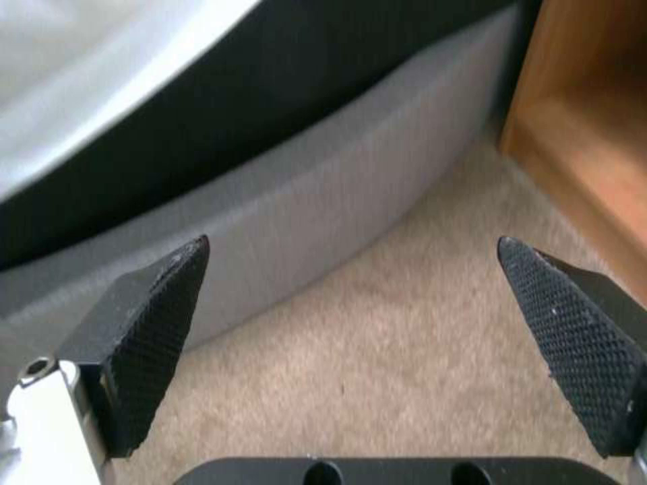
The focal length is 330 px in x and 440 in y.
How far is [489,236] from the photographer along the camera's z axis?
0.536 metres

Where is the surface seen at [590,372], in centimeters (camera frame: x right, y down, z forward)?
(6.8, 2.5, 8.2)

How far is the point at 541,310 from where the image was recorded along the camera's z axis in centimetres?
9.8

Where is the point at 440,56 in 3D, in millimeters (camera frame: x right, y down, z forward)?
(154, -182, 423)

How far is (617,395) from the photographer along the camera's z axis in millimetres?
75

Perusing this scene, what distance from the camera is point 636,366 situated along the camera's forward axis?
0.070 m

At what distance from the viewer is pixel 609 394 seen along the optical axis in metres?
0.077

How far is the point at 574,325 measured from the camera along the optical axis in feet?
0.283

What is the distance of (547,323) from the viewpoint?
3.79 inches

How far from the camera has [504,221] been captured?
0.549 meters

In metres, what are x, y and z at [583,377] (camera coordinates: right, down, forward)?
(0.068, 0.026, 0.084)

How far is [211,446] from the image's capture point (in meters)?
0.436
